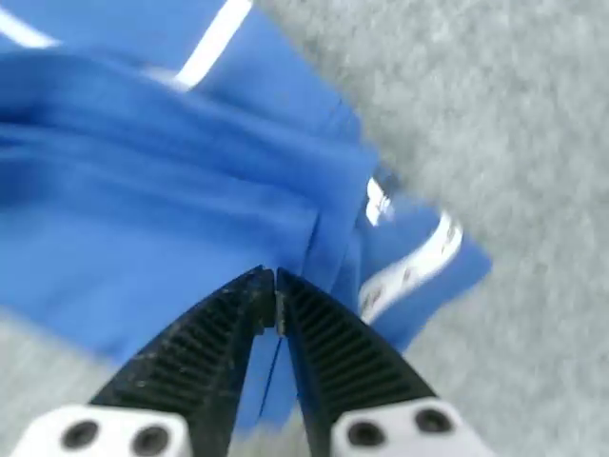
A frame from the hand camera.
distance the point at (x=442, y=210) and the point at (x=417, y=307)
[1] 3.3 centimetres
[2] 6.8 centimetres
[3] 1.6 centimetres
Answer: 1
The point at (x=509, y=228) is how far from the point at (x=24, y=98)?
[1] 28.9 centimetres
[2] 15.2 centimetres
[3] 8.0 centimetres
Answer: 2
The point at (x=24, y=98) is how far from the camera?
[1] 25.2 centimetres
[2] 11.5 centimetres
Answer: 2
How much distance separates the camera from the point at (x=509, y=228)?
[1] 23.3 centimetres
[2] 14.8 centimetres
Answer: 2
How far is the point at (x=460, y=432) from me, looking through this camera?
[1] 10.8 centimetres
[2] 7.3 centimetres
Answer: 2
